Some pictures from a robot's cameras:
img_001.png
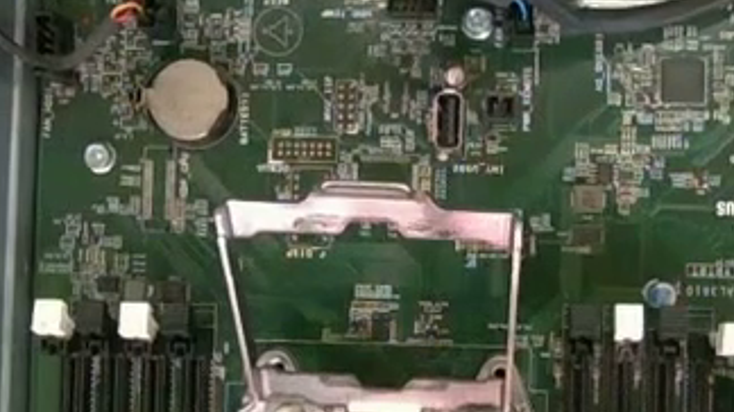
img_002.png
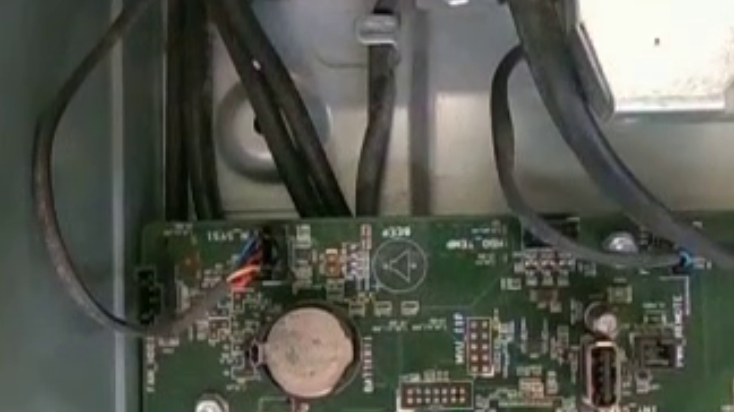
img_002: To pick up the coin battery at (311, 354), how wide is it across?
2.1 cm.
